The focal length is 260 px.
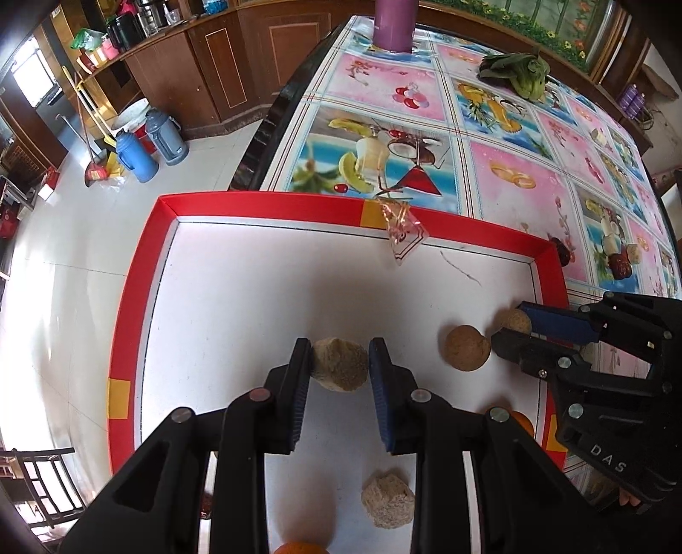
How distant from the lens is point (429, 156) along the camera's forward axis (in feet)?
0.637

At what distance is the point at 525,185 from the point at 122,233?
1.578 metres

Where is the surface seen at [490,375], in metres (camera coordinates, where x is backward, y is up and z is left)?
(-0.126, -0.055, -0.088)

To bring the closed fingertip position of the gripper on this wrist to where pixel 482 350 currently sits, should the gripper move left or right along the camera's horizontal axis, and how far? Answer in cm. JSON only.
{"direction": "right", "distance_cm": 7.1}

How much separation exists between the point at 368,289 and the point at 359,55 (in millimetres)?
327

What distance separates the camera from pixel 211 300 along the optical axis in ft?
0.453

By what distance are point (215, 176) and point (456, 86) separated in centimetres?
118.6

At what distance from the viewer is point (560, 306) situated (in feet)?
0.399

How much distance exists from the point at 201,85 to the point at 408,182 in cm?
133.5

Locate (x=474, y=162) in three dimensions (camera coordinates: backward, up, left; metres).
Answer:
(-0.194, 0.106, -0.122)

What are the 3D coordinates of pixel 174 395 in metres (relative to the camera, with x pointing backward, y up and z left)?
(-0.119, -0.066, 0.094)

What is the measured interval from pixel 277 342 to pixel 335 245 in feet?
0.209

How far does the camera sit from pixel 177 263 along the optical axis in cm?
14.5

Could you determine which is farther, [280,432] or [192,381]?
[192,381]

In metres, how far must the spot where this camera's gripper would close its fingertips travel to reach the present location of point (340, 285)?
0.035

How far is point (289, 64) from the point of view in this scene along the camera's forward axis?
940 millimetres

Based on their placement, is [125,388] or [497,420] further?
[125,388]

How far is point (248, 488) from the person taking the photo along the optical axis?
0.139ft

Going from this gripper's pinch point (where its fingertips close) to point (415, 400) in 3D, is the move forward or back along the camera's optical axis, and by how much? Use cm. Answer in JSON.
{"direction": "back", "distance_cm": 5.6}

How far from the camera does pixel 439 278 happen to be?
146 mm

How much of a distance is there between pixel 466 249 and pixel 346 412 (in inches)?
4.73

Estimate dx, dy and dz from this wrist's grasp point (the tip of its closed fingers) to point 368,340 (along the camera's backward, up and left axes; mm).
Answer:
(-3, 4, -16)

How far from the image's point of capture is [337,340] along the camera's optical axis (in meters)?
0.113

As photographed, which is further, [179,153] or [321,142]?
[179,153]

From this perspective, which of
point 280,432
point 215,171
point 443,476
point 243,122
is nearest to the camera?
point 443,476

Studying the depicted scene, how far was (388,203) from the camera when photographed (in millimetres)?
127

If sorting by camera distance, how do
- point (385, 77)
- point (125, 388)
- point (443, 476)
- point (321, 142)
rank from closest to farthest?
point (443, 476)
point (125, 388)
point (321, 142)
point (385, 77)
